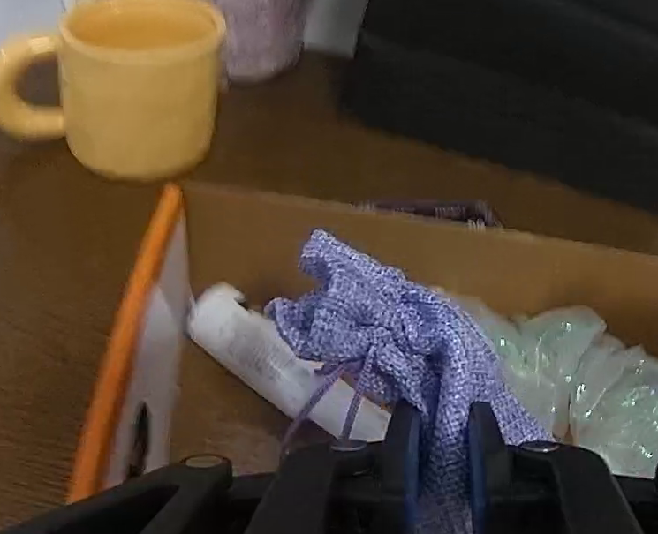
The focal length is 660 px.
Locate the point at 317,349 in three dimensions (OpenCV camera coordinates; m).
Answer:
(-0.003, 0.018, 0.145)

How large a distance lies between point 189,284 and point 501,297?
0.136 meters

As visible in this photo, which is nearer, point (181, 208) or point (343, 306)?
point (343, 306)

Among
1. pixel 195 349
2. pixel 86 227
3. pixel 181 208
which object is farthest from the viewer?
pixel 86 227

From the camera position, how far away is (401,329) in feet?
0.496

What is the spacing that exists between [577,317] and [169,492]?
21.7 cm

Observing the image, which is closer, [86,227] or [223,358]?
[223,358]

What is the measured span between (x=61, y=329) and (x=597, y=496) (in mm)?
255

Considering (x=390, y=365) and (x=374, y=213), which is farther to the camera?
(x=374, y=213)

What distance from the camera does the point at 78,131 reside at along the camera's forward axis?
351mm

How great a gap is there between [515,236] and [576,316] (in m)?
0.043

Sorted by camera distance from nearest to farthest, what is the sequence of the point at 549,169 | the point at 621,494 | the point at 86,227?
the point at 621,494 → the point at 86,227 → the point at 549,169

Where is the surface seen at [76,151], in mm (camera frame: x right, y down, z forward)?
(-149, -65, 363)

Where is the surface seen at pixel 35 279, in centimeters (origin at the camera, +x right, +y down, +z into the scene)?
(-14.3, 0.6, 29.8)

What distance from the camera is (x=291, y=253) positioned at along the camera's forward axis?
0.272 metres

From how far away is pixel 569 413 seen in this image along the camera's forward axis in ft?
0.776

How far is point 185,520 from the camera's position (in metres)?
0.078

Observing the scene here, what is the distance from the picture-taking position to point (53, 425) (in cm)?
24.6

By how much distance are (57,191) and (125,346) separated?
0.189 metres

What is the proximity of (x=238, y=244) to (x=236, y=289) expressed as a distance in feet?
0.076

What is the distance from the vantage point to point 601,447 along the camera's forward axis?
0.745ft

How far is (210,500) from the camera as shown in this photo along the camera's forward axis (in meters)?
0.085

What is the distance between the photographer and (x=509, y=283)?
28.1cm
